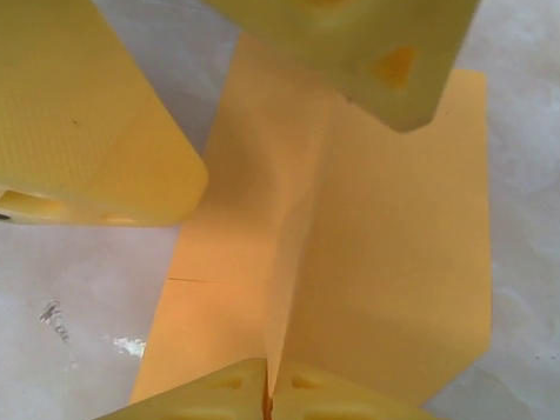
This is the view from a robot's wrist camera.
Distance from the spot at pixel <546, 98> to the spot at pixel <99, 238>?
A. 16.0 centimetres
B. 43.1 centimetres
C. 26.3 centimetres
D. 9.7 centimetres
A

how far between the spot at pixel <168, 215> and the spot at pixel <458, 412>
A. 9.4 centimetres
B. 5.8 centimetres
C. 15.1 centimetres
A

I need to know: is the spot at pixel <2, 355> nearer the camera than the spot at pixel <546, 98> is?
A. Yes
B. No
A

What distance is the spot at pixel <168, 215> from the camera at?
A. 2.1 centimetres
B. 4.2 centimetres
C. 8.5 centimetres
C

At what distance from the camera does the spot at pixel <220, 232> appear?
A. 28.6 centimetres
B. 13.8 centimetres
C. 3.2 centimetres
D. 6.7 centimetres
B

I'd like the distance from the camera to the spot at pixel <444, 307>.
A. 13.4 centimetres
B. 1.3 centimetres
C. 2.9 centimetres
D. 6.2 centimetres
A

What's the camera depth reading for the spot at pixel <458, 412>?
A. 12.3 centimetres
B. 8.8 centimetres
A

At what distance from the camera does the spot at pixel <99, 238> appear?
A. 8.4 centimetres
B. 13.5 centimetres
B

